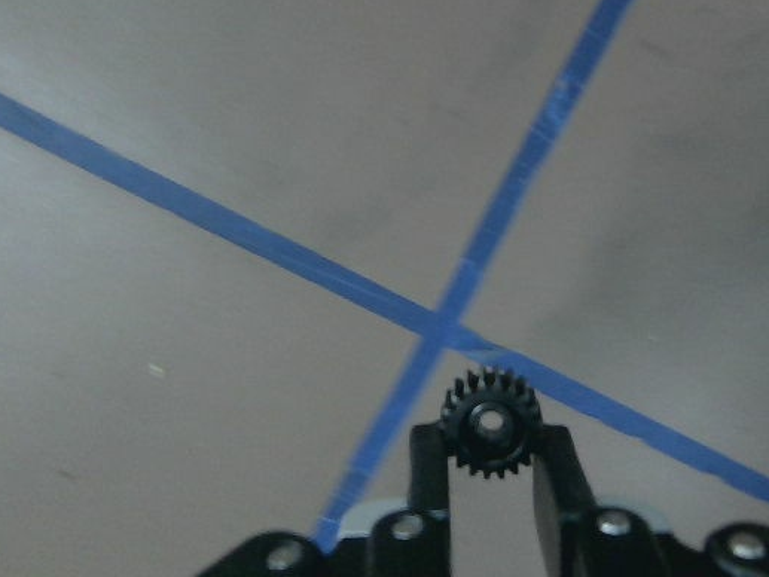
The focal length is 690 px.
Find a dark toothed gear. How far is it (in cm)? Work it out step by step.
Pixel: (490, 421)
Endpoints: (481, 372), (502, 476)
Size in pixels = sqrt((502 - 481)^2 + (476 - 372)^2) = 106 px
True size ≈ 2.5 cm
Distance = focal length * true size / size in pixels = 690 * 2.5 / 106 = 16.3 cm
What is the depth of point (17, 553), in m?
0.255
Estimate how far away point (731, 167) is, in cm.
24.4
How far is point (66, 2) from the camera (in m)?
0.217
